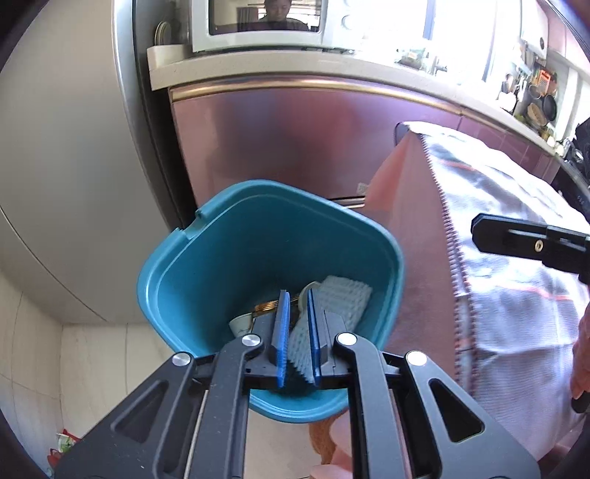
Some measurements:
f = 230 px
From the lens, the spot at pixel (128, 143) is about 0.25 m away.
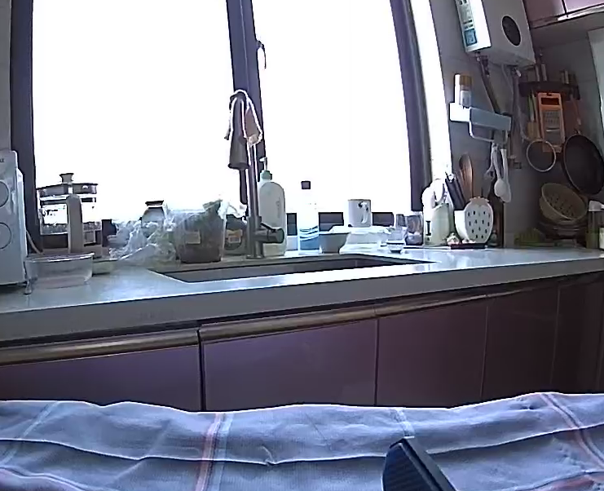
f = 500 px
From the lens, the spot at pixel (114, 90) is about 1.32 m away.
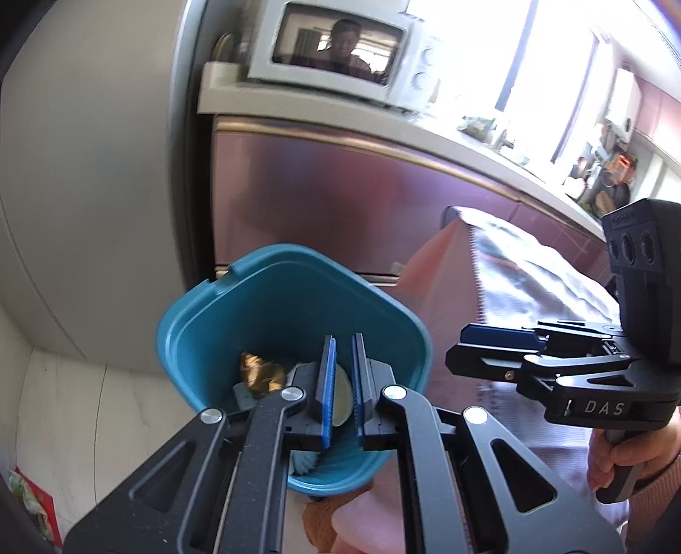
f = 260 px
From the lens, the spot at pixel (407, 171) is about 0.44 m away.
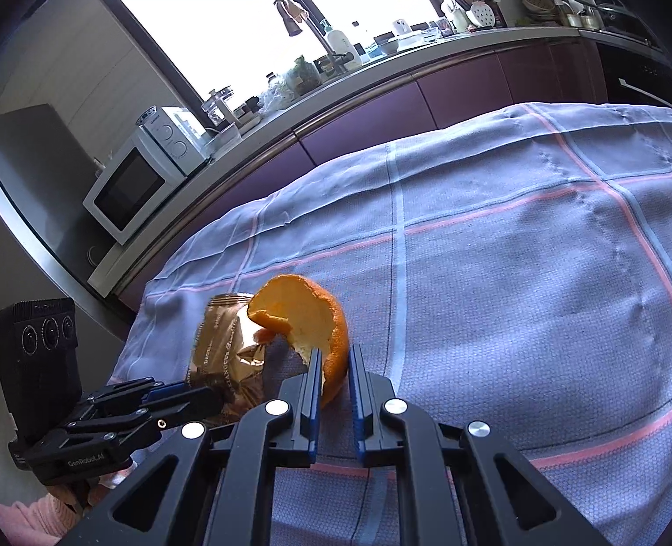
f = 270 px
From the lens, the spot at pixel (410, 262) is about 0.16 m away.
